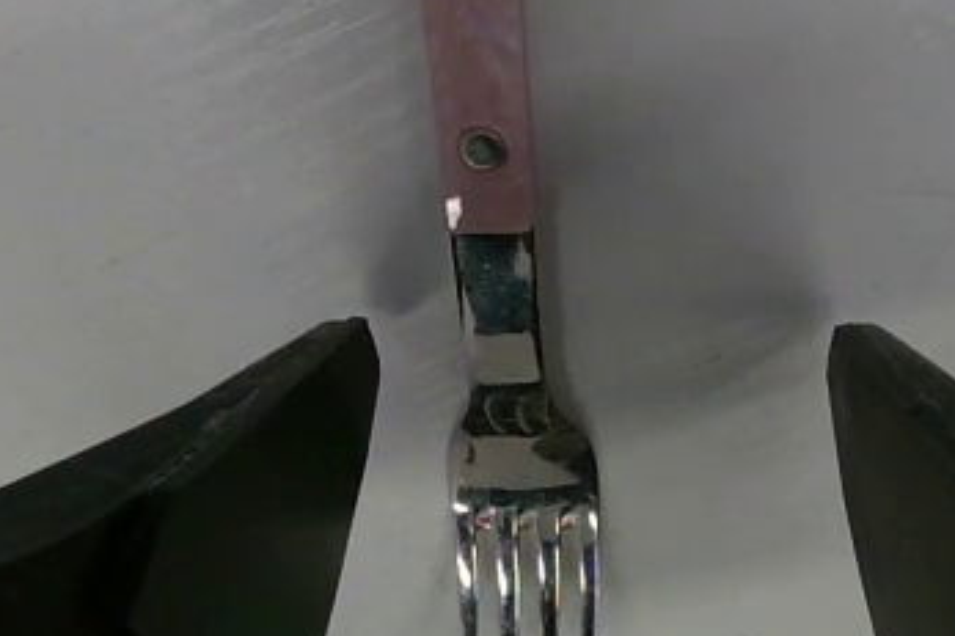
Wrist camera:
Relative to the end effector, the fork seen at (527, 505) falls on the left.
